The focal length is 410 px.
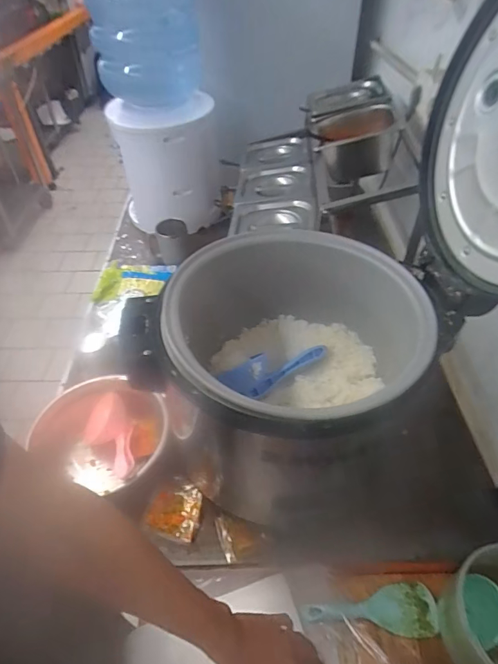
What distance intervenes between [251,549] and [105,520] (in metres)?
0.311

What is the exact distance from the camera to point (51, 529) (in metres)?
0.371

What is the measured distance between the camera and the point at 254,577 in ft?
2.073

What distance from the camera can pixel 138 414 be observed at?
0.773 m

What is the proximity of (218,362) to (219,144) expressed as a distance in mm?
613

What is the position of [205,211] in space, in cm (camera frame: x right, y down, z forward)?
(-12.6, -35.1, 120.1)

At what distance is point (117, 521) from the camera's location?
40.0cm

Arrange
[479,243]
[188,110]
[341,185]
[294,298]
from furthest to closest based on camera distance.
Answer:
1. [188,110]
2. [341,185]
3. [294,298]
4. [479,243]

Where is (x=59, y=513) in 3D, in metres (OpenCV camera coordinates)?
(-0.172, 0.165, 0.374)

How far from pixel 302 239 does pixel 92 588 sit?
52.4 cm

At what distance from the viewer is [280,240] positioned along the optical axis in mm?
659

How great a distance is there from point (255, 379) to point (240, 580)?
0.309m

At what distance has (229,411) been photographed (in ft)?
1.463

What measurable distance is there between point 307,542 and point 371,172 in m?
0.714

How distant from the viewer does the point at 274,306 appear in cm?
75.1

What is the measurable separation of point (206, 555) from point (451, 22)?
3.406ft

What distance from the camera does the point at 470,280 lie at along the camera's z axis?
1.671ft

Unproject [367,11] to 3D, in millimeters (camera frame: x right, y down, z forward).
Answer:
(311, -844, 1087)

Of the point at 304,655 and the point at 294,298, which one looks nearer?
the point at 304,655

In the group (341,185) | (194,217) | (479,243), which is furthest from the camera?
(194,217)

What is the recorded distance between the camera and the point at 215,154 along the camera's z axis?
1026 millimetres

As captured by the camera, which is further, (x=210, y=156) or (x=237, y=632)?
(x=210, y=156)
